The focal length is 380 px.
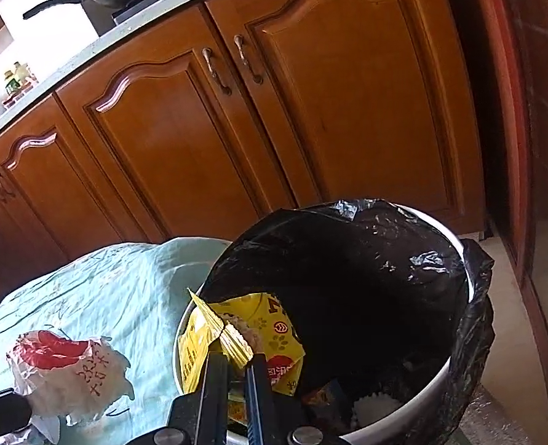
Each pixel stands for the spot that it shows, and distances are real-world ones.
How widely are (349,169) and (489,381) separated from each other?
53.9cm

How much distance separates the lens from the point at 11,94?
132.6cm

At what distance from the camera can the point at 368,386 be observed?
1.125 ft

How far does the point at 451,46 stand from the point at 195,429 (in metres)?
0.77

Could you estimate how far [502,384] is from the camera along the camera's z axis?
587 millimetres

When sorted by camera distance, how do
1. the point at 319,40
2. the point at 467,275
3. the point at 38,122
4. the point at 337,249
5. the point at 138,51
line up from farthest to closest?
the point at 38,122 → the point at 138,51 → the point at 319,40 → the point at 337,249 → the point at 467,275

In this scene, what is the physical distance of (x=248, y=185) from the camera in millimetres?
908

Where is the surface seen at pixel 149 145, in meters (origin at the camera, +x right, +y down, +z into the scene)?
(-0.299, -0.194, 0.882)

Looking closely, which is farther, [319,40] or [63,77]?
[63,77]

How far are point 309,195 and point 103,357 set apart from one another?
2.522 ft

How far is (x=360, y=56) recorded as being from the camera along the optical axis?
684 mm

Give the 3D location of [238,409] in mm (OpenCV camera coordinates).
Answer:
(-11, 64, 118)

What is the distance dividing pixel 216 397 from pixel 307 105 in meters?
0.74

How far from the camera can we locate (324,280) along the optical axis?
31.9 cm

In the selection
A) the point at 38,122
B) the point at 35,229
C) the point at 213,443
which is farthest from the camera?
the point at 35,229

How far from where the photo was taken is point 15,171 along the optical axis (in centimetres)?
100.2

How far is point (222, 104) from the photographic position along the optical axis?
79.1cm

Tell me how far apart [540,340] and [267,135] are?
722 millimetres

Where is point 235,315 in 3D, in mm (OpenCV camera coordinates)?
(-15, 37, 148)

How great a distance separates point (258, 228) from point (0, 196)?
1.22m

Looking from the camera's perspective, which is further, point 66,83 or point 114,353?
point 66,83

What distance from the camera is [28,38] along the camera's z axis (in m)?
1.02

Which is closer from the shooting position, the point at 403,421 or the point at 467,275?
the point at 403,421
